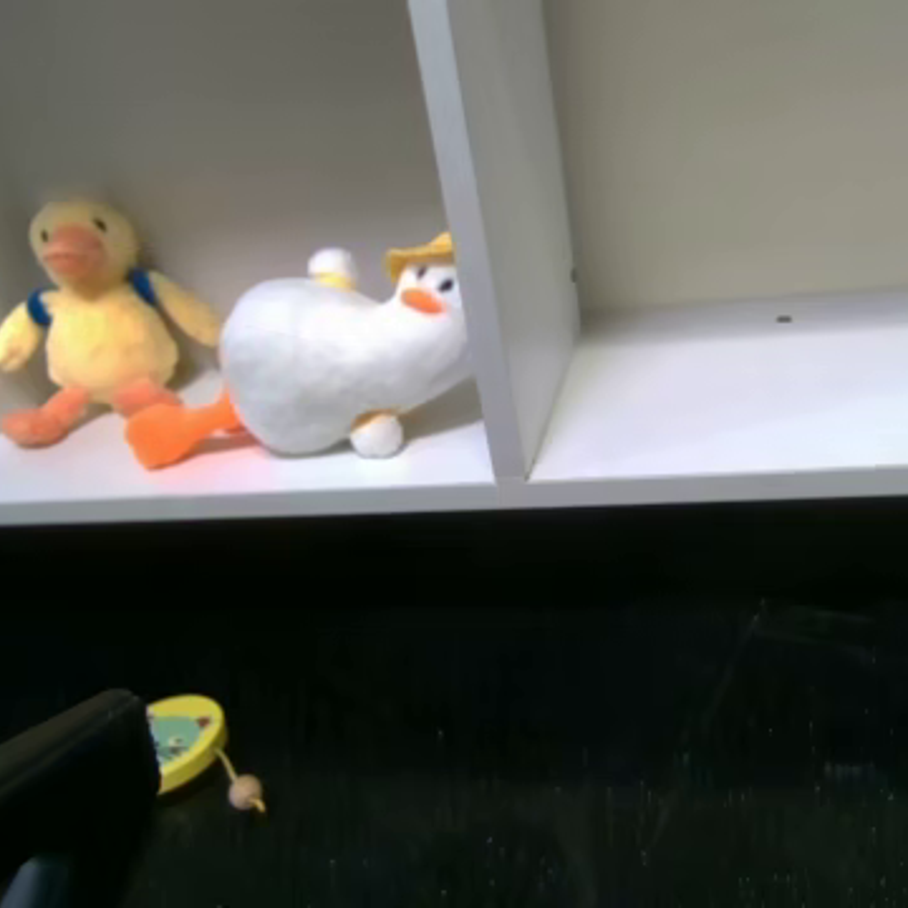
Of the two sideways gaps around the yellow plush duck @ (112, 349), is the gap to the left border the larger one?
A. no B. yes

A

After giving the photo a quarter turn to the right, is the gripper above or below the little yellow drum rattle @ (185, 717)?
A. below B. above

A

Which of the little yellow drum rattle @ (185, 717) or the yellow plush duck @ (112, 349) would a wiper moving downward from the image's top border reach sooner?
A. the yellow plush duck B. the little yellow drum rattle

A

